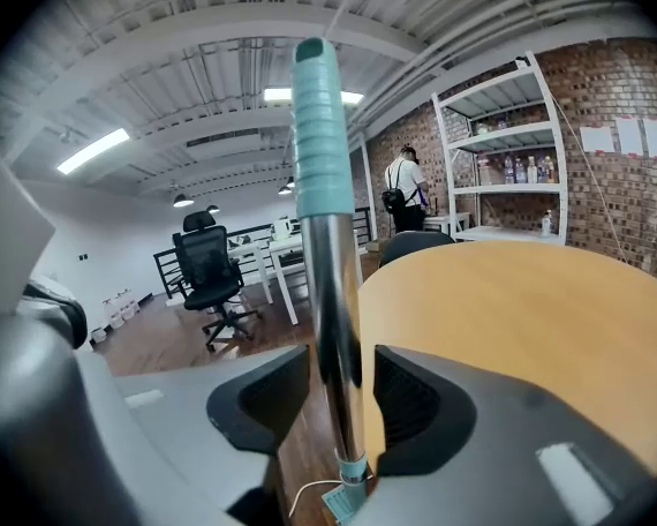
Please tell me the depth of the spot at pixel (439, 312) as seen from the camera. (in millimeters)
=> Around 286 mm.
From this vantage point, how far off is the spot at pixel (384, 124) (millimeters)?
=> It's roughly 2551 mm from the lens.
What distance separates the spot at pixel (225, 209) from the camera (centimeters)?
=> 464 cm.
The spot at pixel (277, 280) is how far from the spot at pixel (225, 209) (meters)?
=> Just about 3.27 m.
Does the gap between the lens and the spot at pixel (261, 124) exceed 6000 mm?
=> nope
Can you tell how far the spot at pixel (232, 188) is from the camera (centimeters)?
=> Its depth is about 462 cm.
